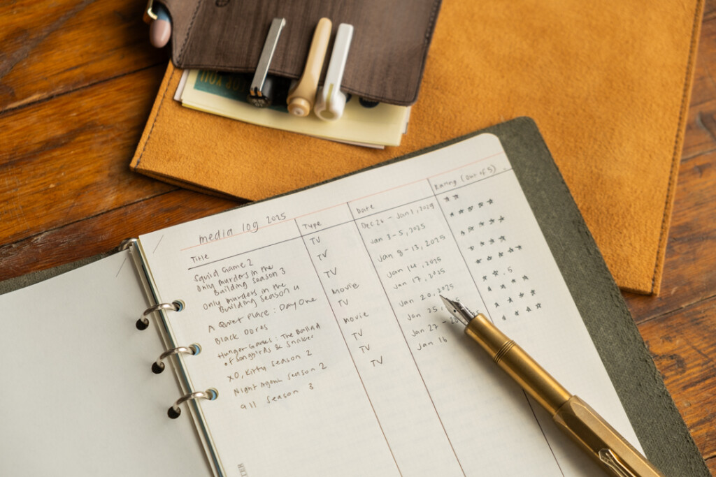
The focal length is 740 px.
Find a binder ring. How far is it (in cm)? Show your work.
Pixel: (189, 397)
Opposite edges: (167, 412), (215, 390)
Apparent span = √((215 − 167)² + (412 − 390)²) = 53 px
Real span ≈ 2.1 cm
Depth = focal length × real span / apparent span = 740 × 2.1 / 53 = 29.3 cm
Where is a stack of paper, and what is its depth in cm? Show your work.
Pixel: (279, 116)
Opposite edges: (178, 89), (404, 131)
Apparent span = √((404 − 178)² + (131 − 89)²) = 230 px
Real span ≈ 10.5 cm
Depth = focal length × real span / apparent span = 740 × 10.5 / 230 = 33.8 cm
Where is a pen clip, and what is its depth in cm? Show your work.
Pixel: (334, 78)
Opposite edges: (326, 120), (346, 23)
Apparent span = √((346 − 326)² + (120 − 23)²) = 99 px
Real span ≈ 4.4 cm
Depth = focal length × real span / apparent span = 740 × 4.4 / 99 = 32.9 cm
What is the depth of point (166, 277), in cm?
30.0
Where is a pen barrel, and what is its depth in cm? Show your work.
Pixel: (517, 364)
Opposite edges: (470, 320), (561, 405)
Apparent span = √((561 − 470)² + (405 − 320)²) = 125 px
Real span ≈ 4.9 cm
Depth = focal length × real span / apparent span = 740 × 4.9 / 125 = 29.0 cm
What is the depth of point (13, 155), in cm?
33.0
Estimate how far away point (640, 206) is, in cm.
33.6
